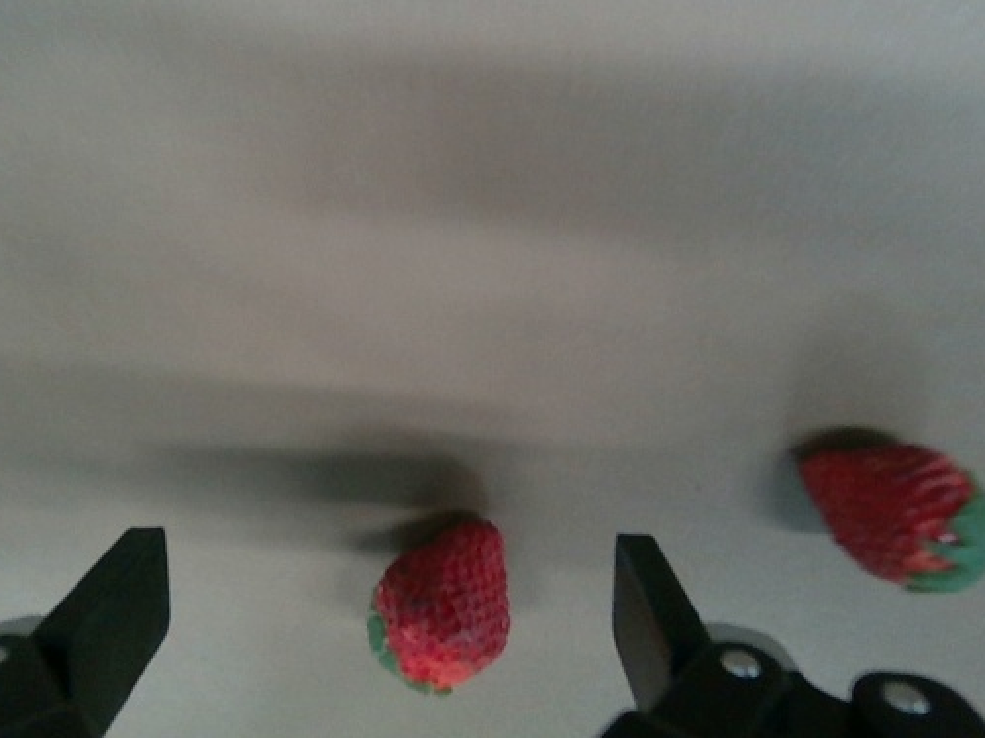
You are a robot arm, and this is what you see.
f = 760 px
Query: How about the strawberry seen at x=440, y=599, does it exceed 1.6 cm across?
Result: Yes.
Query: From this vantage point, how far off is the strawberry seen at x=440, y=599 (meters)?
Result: 0.17 m.
